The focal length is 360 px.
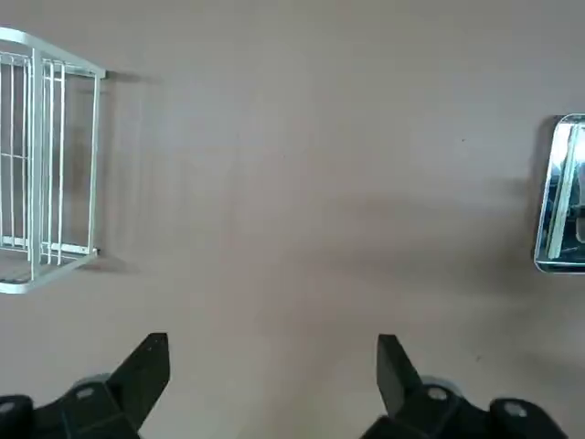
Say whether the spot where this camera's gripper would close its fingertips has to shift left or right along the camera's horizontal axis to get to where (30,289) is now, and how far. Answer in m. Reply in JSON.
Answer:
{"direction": "left", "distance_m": 0.344}

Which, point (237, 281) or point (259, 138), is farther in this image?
point (237, 281)

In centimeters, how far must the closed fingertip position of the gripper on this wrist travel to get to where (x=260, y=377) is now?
55.7

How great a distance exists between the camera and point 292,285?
2.069 feet

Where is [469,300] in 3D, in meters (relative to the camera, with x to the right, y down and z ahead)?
(0.314, 0.136, 0.632)

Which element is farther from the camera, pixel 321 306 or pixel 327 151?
pixel 321 306

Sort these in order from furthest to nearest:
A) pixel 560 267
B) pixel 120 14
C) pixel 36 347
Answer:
pixel 36 347 → pixel 560 267 → pixel 120 14

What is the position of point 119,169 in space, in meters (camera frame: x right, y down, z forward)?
(-0.298, -0.094, 0.601)

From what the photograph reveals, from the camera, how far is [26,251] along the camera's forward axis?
2.021 ft

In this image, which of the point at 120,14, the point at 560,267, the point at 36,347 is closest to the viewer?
the point at 120,14

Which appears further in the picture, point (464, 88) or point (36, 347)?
point (36, 347)

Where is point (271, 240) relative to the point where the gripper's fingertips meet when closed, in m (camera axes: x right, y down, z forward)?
(-0.030, -0.024, 0.462)

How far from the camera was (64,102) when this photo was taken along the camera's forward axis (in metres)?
0.578

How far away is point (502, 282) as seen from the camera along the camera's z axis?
0.627 m

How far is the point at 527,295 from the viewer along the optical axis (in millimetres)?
630

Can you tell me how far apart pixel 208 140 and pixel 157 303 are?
30.5 centimetres

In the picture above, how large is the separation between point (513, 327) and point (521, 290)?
2.82 inches

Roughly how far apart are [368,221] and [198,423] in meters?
0.502

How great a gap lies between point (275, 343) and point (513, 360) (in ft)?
1.444

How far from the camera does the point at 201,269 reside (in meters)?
0.628

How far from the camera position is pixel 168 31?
0.567 metres

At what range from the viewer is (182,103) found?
584 mm

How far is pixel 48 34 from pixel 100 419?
0.696 metres

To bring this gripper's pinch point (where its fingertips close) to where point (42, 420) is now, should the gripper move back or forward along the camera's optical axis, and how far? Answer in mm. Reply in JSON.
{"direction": "back", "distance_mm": 62}

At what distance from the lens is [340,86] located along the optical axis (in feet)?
1.898

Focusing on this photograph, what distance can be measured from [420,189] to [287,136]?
9.58 inches

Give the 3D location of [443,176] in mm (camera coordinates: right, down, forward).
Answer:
(254, -82, 599)
